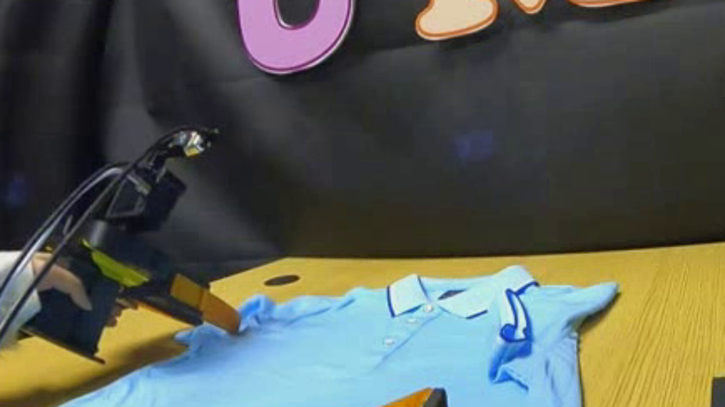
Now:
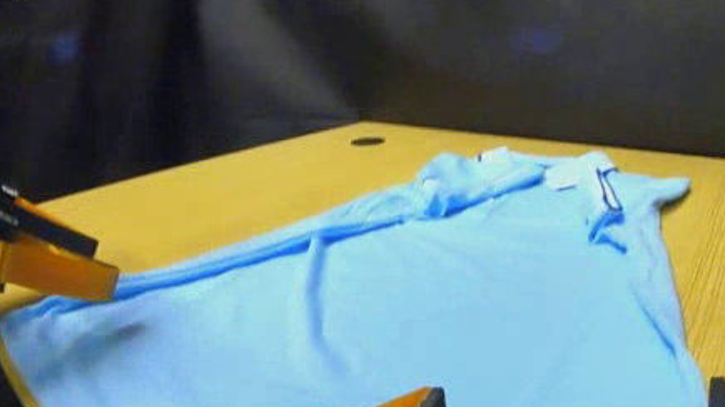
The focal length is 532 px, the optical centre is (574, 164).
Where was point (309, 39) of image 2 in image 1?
[216, 170]
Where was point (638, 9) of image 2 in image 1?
[534, 98]
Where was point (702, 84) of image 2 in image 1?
[618, 169]
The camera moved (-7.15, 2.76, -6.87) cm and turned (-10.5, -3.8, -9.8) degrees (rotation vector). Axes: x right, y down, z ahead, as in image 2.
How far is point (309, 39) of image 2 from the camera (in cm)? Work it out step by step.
Match in image 1: (216, 170)
Lens distortion: too large to triangulate
Depth by eye ≈ 89.0 cm
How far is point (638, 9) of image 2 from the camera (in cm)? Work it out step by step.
Match in image 1: (534, 98)
Lens distortion: too large to triangulate
Depth by eye ≈ 72.9 cm
